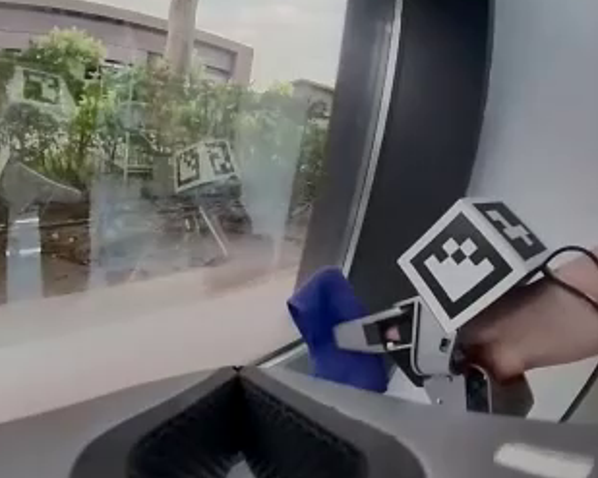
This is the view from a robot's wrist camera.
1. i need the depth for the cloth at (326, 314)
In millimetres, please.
303 mm
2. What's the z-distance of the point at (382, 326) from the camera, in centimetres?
25 cm
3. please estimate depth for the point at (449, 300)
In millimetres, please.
190 mm
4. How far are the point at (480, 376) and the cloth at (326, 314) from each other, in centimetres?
15 cm
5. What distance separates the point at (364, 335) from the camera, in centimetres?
26 cm
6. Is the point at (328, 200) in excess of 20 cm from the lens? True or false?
true
